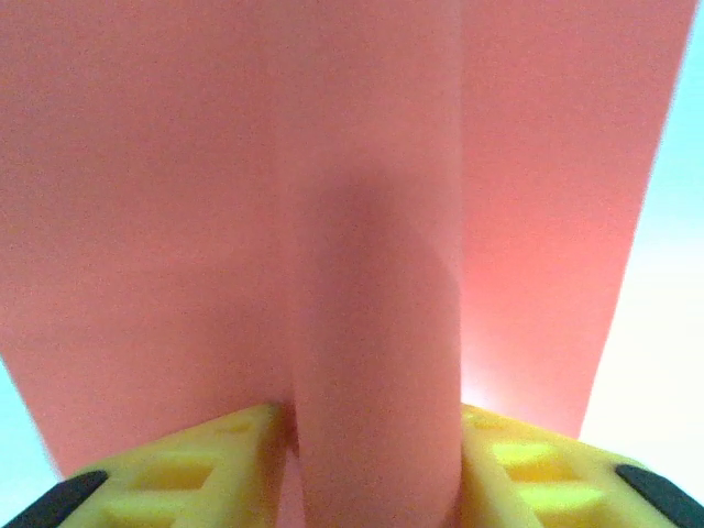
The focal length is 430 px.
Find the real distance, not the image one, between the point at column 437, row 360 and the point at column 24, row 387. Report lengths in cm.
Roughly 8.2 cm
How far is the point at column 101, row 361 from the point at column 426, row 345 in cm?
Roughly 6.7 cm
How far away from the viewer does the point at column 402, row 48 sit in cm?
Roughly 5.5 cm
